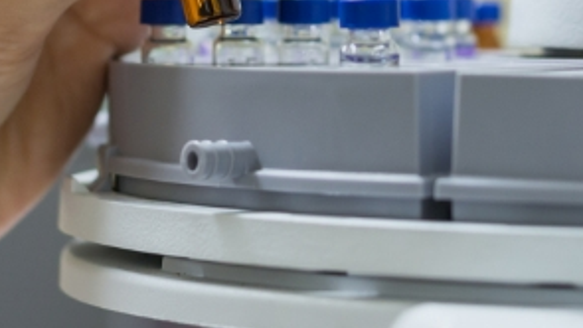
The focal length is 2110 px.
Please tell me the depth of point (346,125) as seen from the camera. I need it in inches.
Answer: about 15.3 inches
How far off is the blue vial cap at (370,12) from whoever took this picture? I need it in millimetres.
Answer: about 422 millimetres
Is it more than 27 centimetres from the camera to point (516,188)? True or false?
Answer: true
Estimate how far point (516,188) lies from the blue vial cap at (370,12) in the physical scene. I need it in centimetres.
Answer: about 6.5 centimetres
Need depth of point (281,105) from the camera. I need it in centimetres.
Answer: about 39.5 centimetres
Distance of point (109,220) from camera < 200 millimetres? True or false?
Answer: false
